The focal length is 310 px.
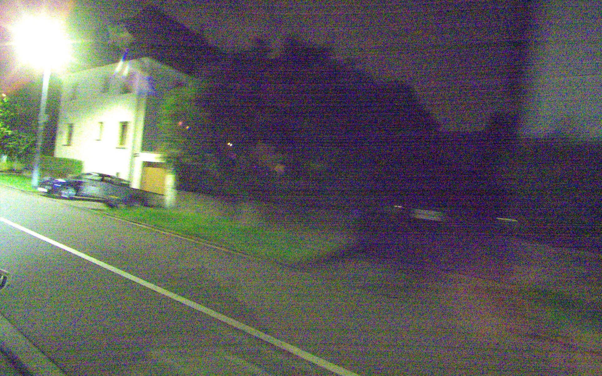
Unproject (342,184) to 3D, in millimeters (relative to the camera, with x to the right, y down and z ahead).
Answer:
(1023, -290, 7883)

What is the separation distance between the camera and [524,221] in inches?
240

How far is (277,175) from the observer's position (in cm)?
876

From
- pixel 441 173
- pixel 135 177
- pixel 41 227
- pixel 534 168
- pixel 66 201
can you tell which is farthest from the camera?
pixel 441 173

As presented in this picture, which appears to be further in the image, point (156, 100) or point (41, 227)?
point (156, 100)

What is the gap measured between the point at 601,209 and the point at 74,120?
84.4 ft

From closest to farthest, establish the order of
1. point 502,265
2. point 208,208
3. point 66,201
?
point 502,265 < point 208,208 < point 66,201

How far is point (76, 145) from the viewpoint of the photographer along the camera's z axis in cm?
2000

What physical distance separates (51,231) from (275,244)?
471 cm

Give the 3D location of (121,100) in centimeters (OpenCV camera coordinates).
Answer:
(-1016, -521, 1741)

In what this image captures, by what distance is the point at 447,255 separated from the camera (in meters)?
8.01

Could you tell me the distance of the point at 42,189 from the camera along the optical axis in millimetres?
12189

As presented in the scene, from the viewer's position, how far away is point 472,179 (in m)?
17.4

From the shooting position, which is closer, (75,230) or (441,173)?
(75,230)

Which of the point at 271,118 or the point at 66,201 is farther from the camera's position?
the point at 66,201

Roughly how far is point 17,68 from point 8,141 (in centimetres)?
1561

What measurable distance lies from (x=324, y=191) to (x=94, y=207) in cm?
814

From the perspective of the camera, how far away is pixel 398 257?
24.0 ft

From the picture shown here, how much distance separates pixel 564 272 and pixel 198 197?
32.9 feet

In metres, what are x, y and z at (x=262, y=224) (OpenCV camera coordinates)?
(-1.20, 0.82, 9.30)

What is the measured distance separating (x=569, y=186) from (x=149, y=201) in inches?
468

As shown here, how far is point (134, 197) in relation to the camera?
10678 millimetres

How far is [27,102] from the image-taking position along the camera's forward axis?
29891mm
